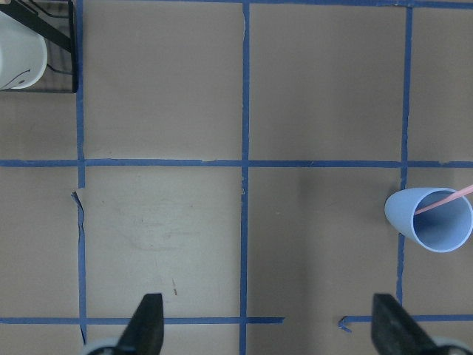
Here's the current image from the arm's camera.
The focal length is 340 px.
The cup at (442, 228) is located 0.407 m from the end effector's fingertips.
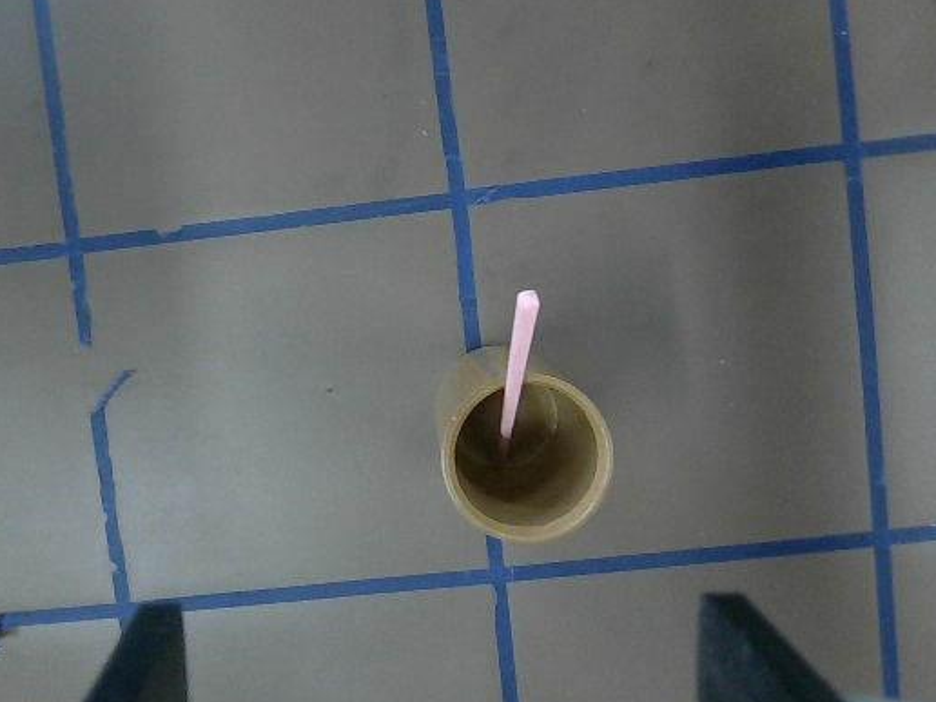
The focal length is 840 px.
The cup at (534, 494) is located 0.312 m from the end effector's fingertips.
